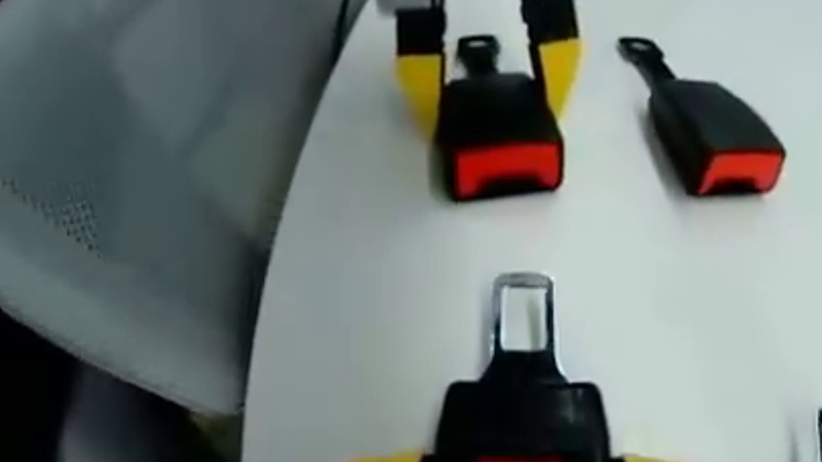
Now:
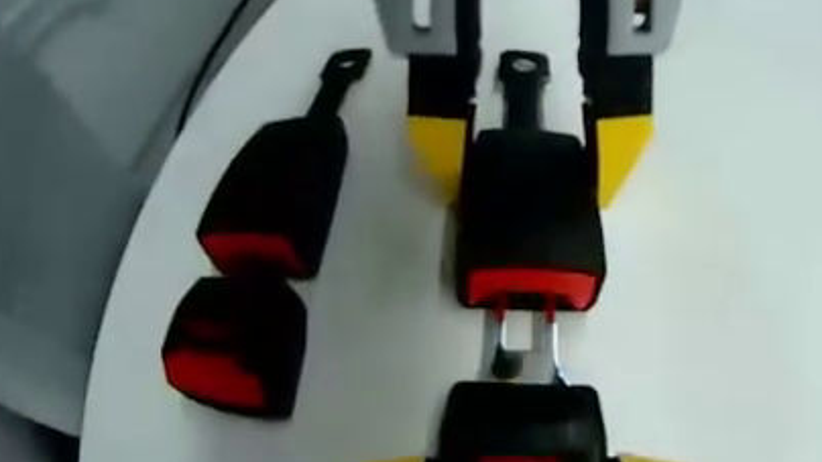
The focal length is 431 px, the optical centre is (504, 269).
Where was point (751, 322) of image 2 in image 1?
out of view
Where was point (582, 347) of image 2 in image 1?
[770, 223]
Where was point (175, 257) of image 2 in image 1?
[366, 200]
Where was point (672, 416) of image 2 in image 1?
out of view
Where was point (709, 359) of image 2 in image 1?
out of view
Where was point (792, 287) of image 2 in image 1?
out of view
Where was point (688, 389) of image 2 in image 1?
out of view
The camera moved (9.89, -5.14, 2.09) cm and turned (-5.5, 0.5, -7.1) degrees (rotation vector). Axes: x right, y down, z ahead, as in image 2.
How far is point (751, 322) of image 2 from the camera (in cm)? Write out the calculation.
Match in image 1: out of view, so can't triangulate
Depth by eye ≈ 16.1 cm
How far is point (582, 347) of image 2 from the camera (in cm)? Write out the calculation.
Match in image 1: (770, 223)
Lens distortion: too large to triangulate
Depth by eye ≈ 15.4 cm
